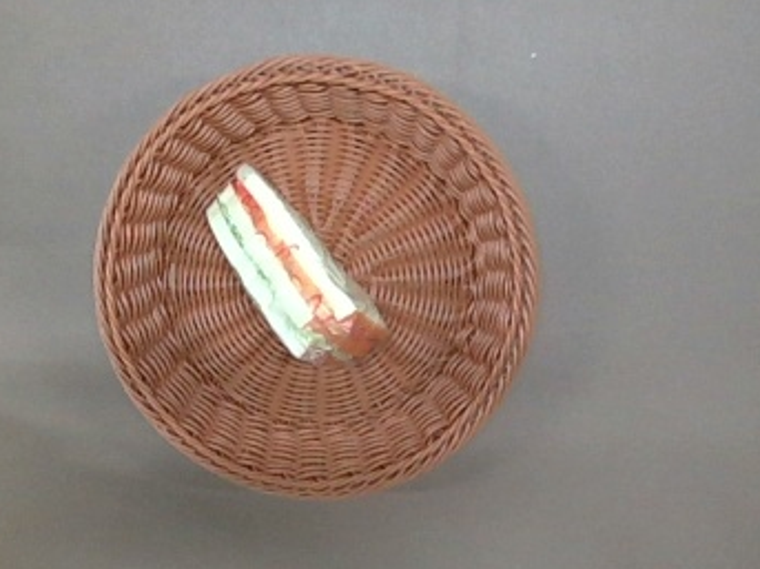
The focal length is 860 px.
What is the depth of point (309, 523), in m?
0.66
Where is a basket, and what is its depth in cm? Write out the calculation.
Pixel: (411, 195)
Edges: (96, 276), (537, 276)
Size in the image = 537 − 96 = 441 px
Physical size ≈ 29.0 cm
Distance from the camera = focal length × physical size / size in the image = 860 × 29.0 / 441 = 56.6 cm
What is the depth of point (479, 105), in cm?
59.5
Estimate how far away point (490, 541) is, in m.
0.66
